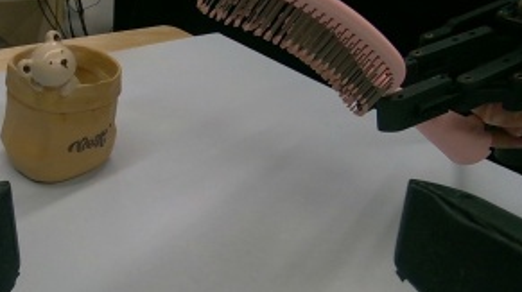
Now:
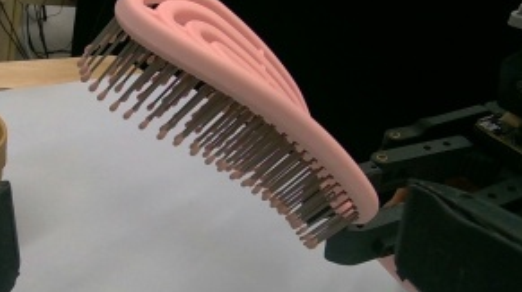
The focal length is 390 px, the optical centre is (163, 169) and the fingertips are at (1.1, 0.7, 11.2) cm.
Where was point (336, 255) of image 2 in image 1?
[386, 124]
